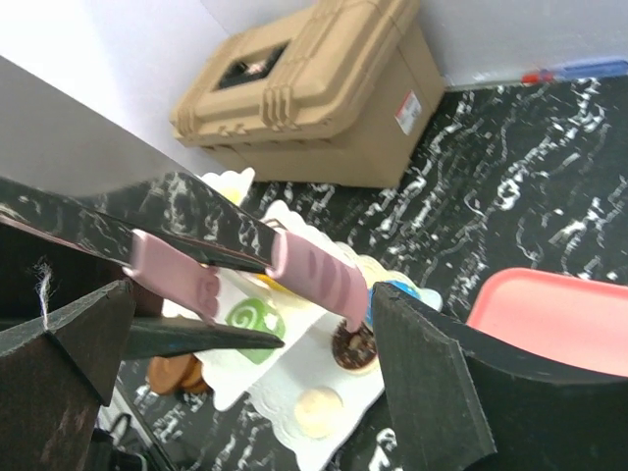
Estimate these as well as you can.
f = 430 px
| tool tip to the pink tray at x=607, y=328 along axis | 0.091 meters |
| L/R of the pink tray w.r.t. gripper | right |
